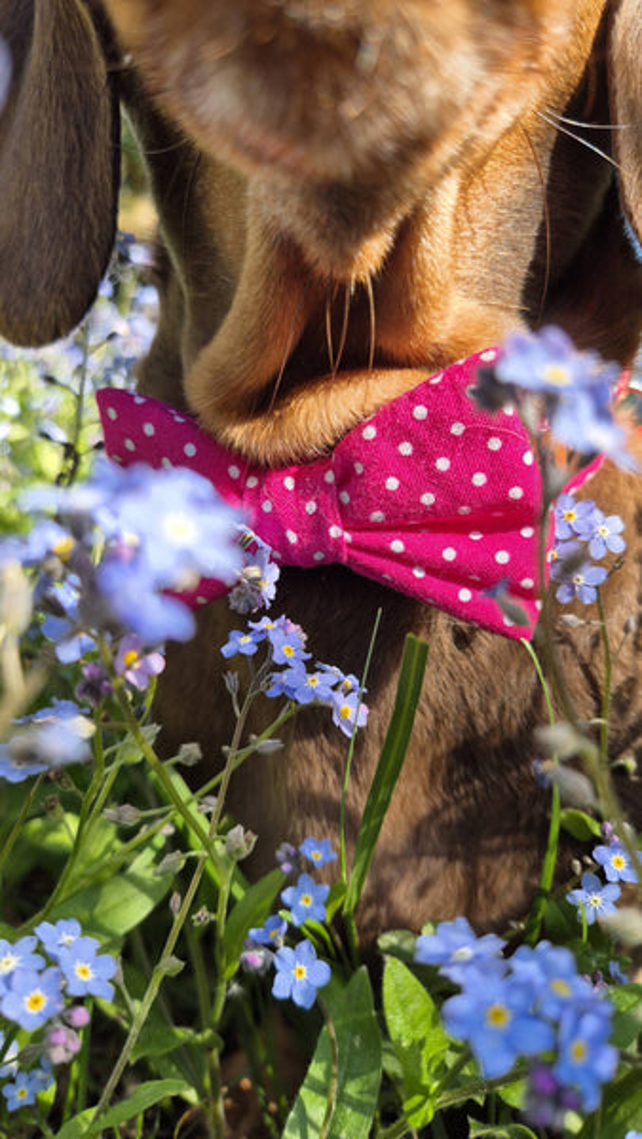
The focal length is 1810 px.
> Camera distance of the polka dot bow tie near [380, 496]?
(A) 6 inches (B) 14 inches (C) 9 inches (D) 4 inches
B
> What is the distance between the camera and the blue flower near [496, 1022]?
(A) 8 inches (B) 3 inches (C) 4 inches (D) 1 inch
A
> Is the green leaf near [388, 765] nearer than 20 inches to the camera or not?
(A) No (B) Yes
B
